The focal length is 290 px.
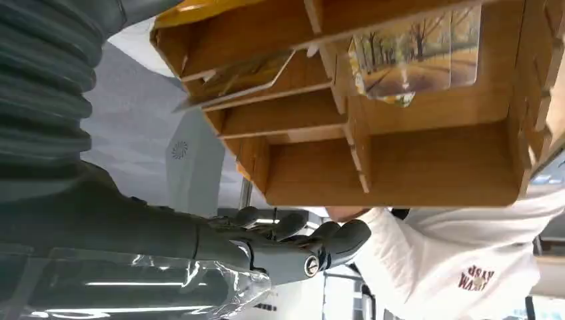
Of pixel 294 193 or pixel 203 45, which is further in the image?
pixel 294 193

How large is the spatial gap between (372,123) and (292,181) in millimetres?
88

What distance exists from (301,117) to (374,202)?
0.094 metres

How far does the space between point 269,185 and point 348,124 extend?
125 millimetres

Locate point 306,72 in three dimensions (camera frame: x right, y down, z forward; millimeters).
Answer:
(14, -52, 168)

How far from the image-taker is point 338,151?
0.261m

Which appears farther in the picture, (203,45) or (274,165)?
(274,165)

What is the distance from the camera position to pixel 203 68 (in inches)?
7.18

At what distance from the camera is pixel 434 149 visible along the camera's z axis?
0.735 ft

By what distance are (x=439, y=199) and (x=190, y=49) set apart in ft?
0.677

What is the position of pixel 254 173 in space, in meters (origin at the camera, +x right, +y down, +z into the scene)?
(-0.026, 0.011, 0.263)

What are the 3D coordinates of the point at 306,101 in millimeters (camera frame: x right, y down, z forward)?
(16, -41, 197)

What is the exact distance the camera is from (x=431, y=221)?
0.737m

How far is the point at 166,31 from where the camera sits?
0.181m

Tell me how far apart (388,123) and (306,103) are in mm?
83

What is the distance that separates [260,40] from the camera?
164mm

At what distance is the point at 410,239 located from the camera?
2.318 feet

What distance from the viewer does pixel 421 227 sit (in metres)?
0.747

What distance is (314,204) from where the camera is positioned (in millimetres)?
254

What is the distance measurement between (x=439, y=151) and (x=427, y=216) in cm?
60.8
